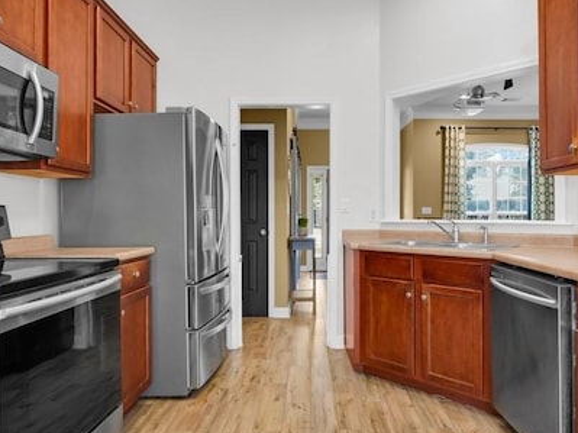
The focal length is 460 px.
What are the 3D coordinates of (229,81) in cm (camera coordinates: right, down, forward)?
(-49, -113, 386)

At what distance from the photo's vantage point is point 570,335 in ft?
5.64

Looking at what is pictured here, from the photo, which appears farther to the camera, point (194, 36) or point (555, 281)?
point (194, 36)

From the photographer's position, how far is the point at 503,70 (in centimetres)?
296

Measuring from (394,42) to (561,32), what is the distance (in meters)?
1.63

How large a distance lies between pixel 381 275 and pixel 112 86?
214 centimetres

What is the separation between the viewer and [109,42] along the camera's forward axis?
2951 mm

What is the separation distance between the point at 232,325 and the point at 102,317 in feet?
6.14

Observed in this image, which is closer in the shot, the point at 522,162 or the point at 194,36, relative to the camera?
the point at 194,36

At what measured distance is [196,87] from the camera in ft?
12.7

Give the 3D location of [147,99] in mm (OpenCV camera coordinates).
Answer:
(-1095, -912, 3602)

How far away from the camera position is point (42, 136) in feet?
7.11

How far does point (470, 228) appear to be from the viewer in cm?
319

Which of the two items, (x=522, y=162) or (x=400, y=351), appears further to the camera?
(x=522, y=162)

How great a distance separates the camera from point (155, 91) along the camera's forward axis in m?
3.83

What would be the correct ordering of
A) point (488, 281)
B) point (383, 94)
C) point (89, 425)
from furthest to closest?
point (383, 94), point (488, 281), point (89, 425)

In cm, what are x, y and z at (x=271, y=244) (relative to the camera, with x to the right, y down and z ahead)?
(-18, 30, 496)

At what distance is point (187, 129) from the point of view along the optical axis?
110 inches

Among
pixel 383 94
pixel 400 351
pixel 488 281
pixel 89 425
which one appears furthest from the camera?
pixel 383 94

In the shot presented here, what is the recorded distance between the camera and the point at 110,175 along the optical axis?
279cm

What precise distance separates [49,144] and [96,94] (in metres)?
0.66

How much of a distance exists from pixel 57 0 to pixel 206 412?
2.33 metres

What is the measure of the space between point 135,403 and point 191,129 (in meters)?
1.63
